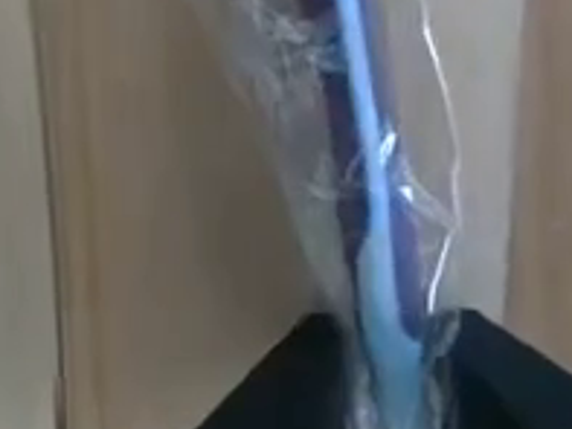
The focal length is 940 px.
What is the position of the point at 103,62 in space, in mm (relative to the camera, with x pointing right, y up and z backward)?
(-15, 13, -77)

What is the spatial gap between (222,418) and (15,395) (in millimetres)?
24

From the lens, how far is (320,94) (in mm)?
79

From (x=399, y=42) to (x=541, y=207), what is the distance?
0.066ft

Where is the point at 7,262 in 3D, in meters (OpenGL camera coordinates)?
(-0.025, -0.004, -0.086)

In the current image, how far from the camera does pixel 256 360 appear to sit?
87mm

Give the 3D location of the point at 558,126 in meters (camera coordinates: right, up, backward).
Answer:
(0.024, 0.008, -0.083)

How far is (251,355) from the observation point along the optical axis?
86 millimetres

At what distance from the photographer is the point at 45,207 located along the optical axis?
8.2 cm

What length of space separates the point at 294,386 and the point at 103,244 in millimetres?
20

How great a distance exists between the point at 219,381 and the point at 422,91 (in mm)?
32

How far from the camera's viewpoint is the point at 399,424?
3.44 inches

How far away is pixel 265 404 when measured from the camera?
0.254ft

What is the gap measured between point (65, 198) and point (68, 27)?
0.048 ft

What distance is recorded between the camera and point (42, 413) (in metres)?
0.090

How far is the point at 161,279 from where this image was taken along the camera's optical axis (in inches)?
3.26

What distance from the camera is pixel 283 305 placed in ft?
0.275

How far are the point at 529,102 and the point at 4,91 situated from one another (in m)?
0.045
